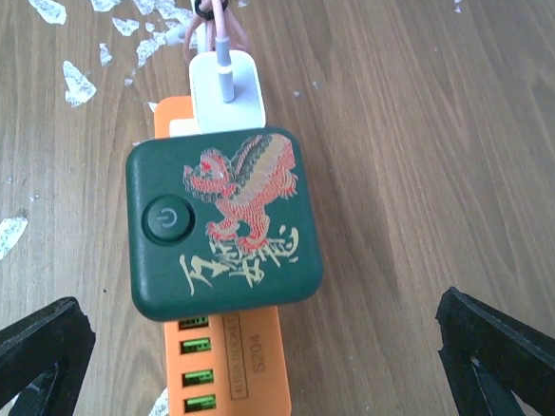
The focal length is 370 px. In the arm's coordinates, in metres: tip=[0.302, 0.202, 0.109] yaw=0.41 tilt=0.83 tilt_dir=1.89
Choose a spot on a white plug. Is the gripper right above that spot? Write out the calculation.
White plug: pixel (216, 116)
Spot straight below the gripper: (250, 322)
Gap right in the picture ~ -0.016 m
Gap up in the picture ~ 0.074 m
Picture right, in the arm's axes = (cos(yaw), sin(yaw)) = (cos(0.41), sin(0.41)) = (0.917, 0.399)
Picture up, in the arm's axes = (-sin(yaw), cos(yaw)) = (-0.399, 0.917)
Move = gap right * picture right + gap up * picture up = -0.016 * (0.917, 0.399) + 0.074 * (-0.399, 0.917) = (-0.044, 0.061) m
New position = tip + move = (0.302, 0.202) + (-0.044, 0.061) = (0.258, 0.263) m
Distance to move = sqrt((-0.044)**2 + 0.061**2) = 0.075 m
Lined up (within 0.02 m)? 0.075 >= 0.02, so no
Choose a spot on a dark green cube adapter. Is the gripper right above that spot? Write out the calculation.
Dark green cube adapter: pixel (221, 231)
Spot straight below the gripper: (250, 322)
Gap right in the picture ~ -0.012 m
Gap up in the picture ~ 0.025 m
Picture right, in the arm's axes = (cos(yaw), sin(yaw)) = (cos(0.41), sin(0.41)) = (0.917, 0.399)
Picture up, in the arm's axes = (-sin(yaw), cos(yaw)) = (-0.399, 0.917)
Move = gap right * picture right + gap up * picture up = -0.012 * (0.917, 0.399) + 0.025 * (-0.399, 0.917) = (-0.021, 0.018) m
New position = tip + move = (0.302, 0.202) + (-0.021, 0.018) = (0.281, 0.220) m
Distance to move = sqrt((-0.021)**2 + 0.018**2) = 0.028 m
Lined up (within 0.02 m)? 0.028 >= 0.02, so no
